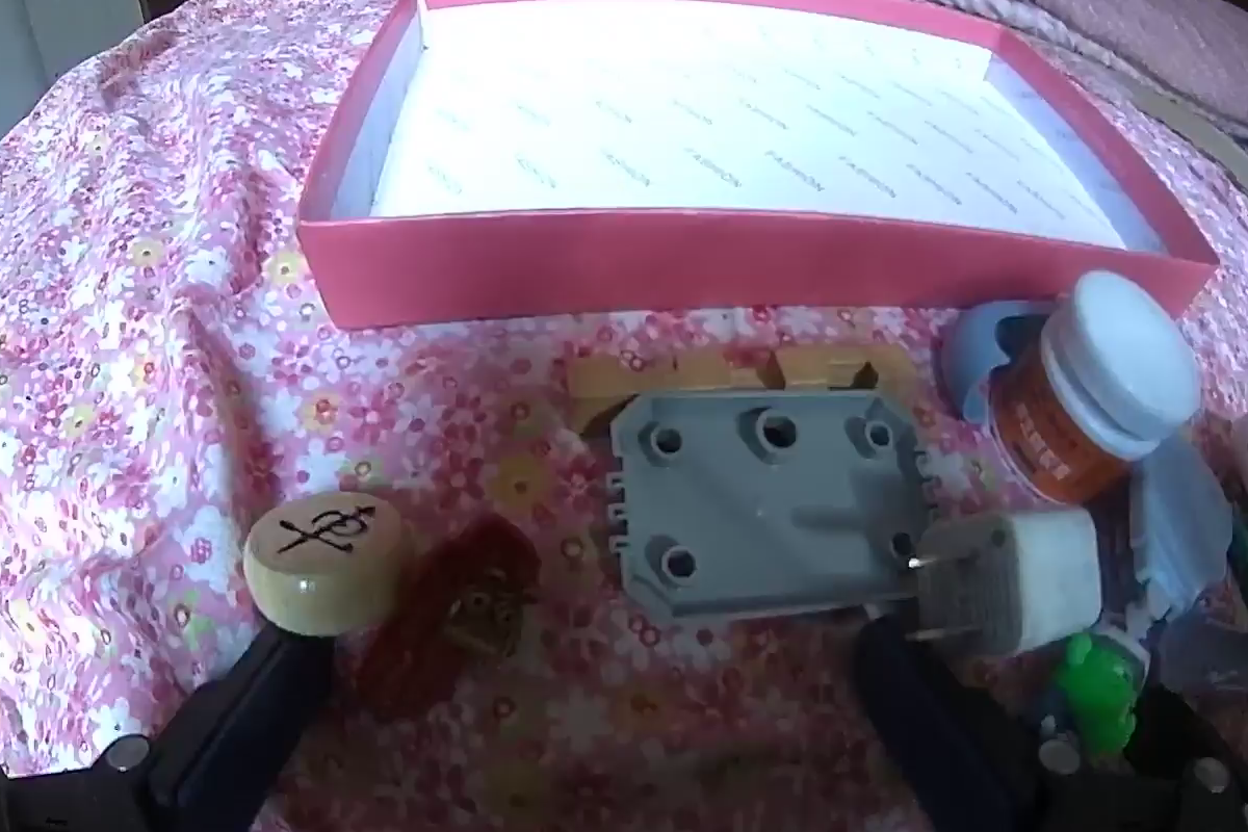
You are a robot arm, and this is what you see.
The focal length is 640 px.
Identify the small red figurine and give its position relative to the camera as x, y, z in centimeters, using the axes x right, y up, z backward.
(-2.1, -2.7, -10.2)
